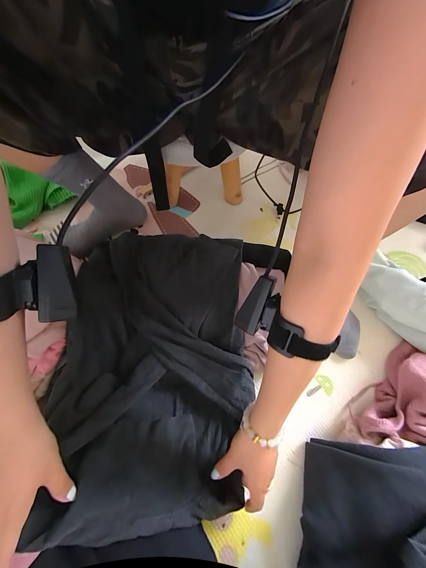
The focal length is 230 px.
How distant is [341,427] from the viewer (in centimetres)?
39.4

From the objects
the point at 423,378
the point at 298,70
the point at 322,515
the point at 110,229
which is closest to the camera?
the point at 298,70

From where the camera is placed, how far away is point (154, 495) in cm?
28.4

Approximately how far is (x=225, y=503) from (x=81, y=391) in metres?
0.251

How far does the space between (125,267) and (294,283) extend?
31.9 cm

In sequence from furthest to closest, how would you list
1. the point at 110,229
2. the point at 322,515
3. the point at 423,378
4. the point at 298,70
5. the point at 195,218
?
the point at 195,218
the point at 110,229
the point at 423,378
the point at 322,515
the point at 298,70

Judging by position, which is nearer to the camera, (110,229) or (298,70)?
(298,70)

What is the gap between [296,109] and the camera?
0.993ft

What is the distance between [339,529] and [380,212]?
391 millimetres

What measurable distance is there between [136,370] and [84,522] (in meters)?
0.169

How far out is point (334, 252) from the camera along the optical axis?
0.183 metres

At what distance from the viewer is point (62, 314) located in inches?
8.24

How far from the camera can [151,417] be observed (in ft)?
1.173

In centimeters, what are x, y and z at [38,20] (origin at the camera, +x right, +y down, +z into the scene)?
(-20.1, -30.3, 25.8)

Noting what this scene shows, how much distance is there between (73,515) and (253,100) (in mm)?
569

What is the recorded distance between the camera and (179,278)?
1.439 ft

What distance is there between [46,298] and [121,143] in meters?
0.302

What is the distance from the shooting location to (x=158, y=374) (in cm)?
37.9

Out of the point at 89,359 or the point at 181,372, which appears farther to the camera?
the point at 181,372

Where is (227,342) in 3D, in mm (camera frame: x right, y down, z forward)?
(27, 105, 410)

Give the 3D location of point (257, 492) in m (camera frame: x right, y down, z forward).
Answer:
(0.057, 0.271, 0.297)

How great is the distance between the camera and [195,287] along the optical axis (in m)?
0.436

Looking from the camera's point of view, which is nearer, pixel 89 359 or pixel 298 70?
pixel 298 70
